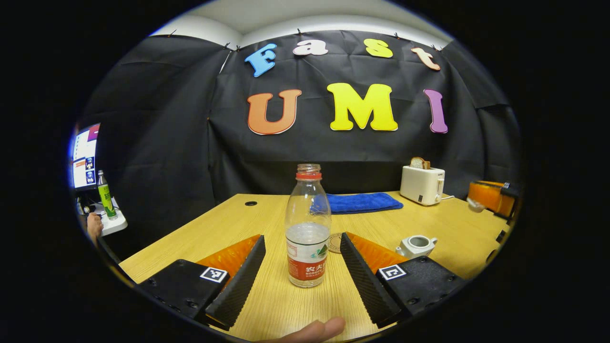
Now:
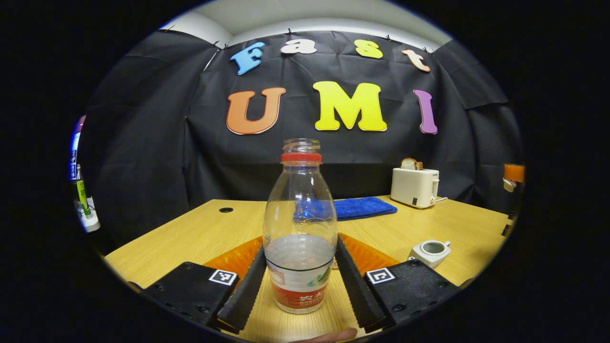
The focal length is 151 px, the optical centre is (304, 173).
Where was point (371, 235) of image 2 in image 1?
[375, 228]
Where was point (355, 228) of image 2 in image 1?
[362, 221]
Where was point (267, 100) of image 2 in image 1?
[284, 102]
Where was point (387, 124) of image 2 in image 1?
[398, 124]
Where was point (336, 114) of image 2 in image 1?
[349, 114]
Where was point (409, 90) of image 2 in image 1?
[420, 90]
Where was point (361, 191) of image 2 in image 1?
[373, 187]
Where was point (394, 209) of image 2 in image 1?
[400, 205]
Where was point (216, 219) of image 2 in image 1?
[242, 212]
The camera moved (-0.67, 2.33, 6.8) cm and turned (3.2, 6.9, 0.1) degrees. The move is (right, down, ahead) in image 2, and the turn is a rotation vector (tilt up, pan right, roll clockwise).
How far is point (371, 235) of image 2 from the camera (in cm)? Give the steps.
Match in image 1: (375, 228)
Lens distortion: too large to triangulate
Estimated depth ≈ 30.5 cm
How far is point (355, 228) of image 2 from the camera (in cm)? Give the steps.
Match in image 1: (362, 221)
Lens distortion: too large to triangulate
Estimated depth ≈ 35.5 cm
